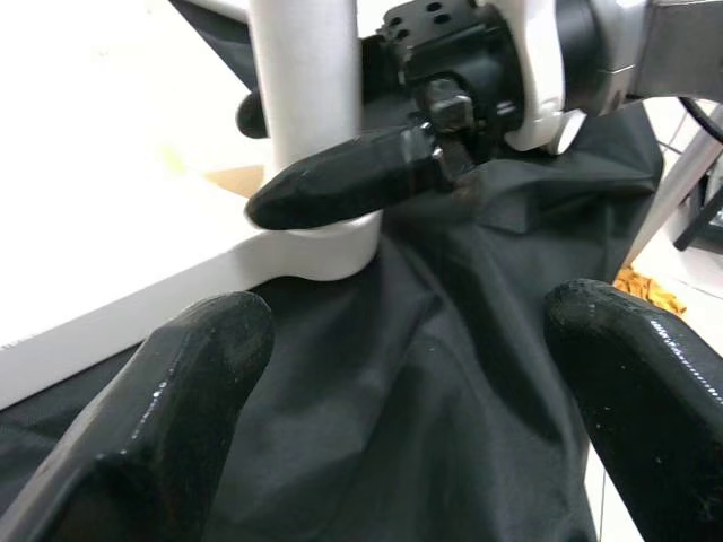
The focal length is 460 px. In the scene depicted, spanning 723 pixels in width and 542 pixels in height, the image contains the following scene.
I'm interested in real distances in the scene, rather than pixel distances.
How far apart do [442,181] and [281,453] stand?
11.4 cm

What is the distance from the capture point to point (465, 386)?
18.6 cm

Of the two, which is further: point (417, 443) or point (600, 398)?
point (417, 443)

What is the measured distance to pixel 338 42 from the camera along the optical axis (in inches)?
5.71

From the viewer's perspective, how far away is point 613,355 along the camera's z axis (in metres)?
0.076

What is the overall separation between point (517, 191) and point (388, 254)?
79 millimetres

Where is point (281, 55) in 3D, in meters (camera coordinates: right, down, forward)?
(-0.025, -0.069, 0.144)

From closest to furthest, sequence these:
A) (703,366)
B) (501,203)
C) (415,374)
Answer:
(703,366)
(415,374)
(501,203)

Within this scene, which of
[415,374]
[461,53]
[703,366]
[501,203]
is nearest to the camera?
[703,366]

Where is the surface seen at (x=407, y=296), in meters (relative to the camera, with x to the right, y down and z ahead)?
(0.022, 0.012, 0.212)

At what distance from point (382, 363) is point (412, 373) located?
0.013m

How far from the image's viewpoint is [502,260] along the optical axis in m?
0.220

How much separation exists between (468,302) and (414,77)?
0.105 m

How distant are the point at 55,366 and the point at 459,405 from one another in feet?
0.503

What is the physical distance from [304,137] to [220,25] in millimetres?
207

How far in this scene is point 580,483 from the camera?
0.549 ft

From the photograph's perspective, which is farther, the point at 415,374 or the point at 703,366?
the point at 415,374

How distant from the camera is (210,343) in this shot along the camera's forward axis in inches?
2.87

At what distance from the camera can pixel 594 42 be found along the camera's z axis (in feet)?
0.487

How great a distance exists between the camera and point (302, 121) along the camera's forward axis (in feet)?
0.515

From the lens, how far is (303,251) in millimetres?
198

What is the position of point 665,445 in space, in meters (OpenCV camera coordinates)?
(0.045, 0.026, 0.066)
